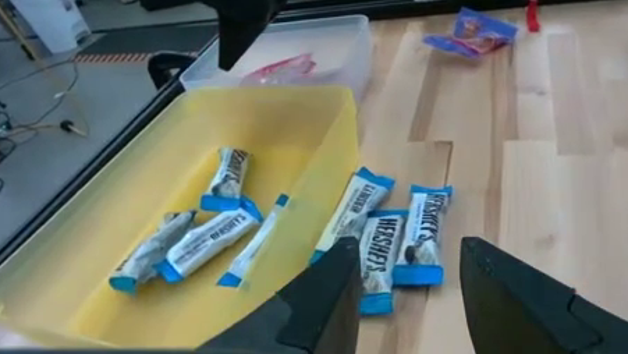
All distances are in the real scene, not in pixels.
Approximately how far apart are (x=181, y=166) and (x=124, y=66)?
10.362ft

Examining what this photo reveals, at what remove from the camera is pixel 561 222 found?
0.979 ft

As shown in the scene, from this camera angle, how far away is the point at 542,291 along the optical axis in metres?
0.071

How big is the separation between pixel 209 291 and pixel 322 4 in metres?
0.515

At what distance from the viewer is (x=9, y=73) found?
3752mm

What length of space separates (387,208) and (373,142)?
0.092 metres

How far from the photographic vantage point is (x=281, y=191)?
1.347 ft

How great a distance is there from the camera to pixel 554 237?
0.291 metres

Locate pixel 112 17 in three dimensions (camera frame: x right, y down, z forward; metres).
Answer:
(-1.745, -1.394, 4.161)

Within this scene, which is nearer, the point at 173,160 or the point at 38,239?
the point at 38,239

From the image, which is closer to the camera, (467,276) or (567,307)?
(567,307)

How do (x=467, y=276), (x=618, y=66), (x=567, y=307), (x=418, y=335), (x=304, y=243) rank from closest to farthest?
(x=567, y=307), (x=467, y=276), (x=418, y=335), (x=304, y=243), (x=618, y=66)

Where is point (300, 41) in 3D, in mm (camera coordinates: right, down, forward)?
(-16, -166, 559)

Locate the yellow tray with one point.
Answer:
[325, 131]

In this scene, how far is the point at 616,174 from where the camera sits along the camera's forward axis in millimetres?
314

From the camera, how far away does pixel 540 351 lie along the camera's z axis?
2.45 inches

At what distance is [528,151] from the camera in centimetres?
35.9

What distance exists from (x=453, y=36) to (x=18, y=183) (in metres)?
2.550

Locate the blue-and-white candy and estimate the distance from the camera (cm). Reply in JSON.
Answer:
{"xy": [205, 236], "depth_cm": 36.9}
